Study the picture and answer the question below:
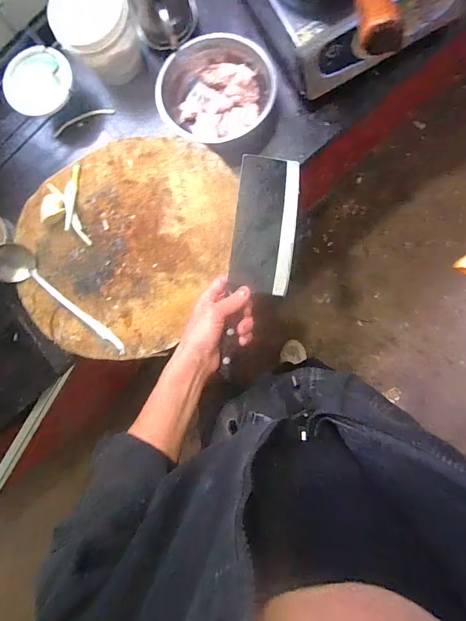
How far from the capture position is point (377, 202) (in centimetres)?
133.5

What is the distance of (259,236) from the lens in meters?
0.452

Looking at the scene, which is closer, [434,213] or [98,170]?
[98,170]

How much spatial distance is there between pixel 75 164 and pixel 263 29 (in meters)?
0.419

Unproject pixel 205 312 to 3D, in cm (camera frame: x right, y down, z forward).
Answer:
(-3.3, 0.2, 41.7)

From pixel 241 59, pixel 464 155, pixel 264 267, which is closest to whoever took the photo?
pixel 264 267

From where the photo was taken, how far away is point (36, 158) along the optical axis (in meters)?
0.655

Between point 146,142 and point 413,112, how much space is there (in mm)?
1095

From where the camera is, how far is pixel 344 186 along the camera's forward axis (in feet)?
4.414

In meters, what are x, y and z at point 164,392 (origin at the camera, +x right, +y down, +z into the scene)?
(-0.081, 0.096, 0.410)

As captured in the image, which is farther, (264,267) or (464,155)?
(464,155)

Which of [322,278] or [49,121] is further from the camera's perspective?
[322,278]

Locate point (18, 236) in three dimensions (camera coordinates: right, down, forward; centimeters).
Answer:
(-38.1, -13.1, 60.2)

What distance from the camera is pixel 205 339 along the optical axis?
41.3 centimetres

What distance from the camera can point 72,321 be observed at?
23.46 inches

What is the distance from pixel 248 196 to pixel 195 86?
321mm

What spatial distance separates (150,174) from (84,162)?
12.1 cm

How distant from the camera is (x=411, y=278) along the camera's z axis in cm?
131.1

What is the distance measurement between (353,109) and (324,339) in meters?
0.888

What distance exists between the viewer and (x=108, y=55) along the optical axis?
569mm

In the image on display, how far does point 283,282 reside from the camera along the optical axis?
1.500 ft

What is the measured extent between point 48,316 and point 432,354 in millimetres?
1246

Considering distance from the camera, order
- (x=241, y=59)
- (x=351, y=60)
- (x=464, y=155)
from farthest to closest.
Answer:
(x=464, y=155) → (x=241, y=59) → (x=351, y=60)
